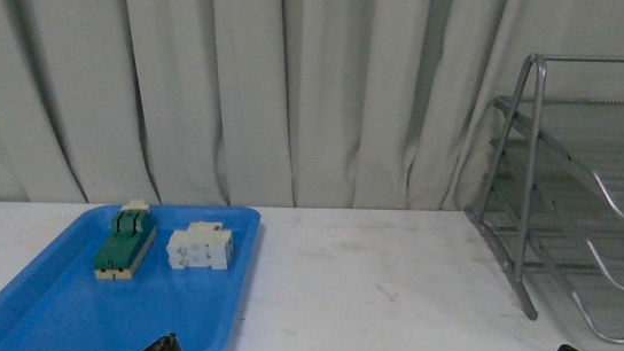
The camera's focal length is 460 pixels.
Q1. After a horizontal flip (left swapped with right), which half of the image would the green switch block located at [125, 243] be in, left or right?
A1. Right

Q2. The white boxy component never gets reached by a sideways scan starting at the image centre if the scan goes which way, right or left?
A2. Right

